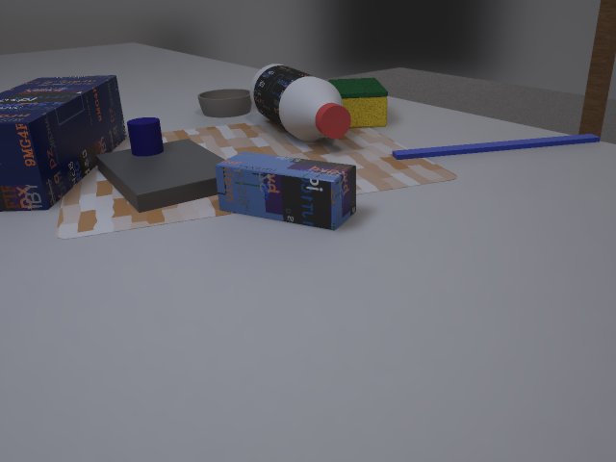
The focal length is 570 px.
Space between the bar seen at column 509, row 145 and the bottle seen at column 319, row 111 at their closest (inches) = 1.7
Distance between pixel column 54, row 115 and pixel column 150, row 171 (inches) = 3.2
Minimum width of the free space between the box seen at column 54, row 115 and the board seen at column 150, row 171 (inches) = 0.2
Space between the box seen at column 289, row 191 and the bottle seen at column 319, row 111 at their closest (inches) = 4.2
